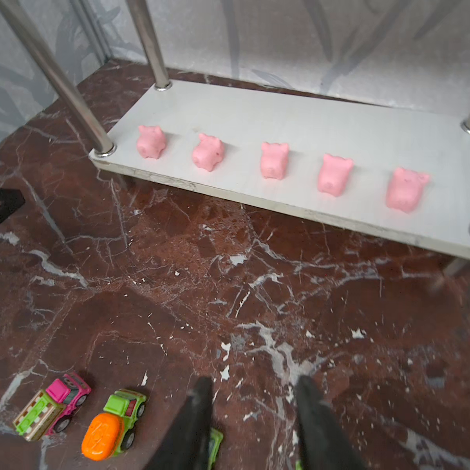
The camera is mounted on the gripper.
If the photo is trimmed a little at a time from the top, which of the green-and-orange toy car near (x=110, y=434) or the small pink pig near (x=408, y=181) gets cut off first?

the small pink pig

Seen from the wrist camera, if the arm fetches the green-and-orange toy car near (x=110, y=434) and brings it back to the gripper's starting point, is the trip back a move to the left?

no

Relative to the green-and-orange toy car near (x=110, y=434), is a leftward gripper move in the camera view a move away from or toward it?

toward

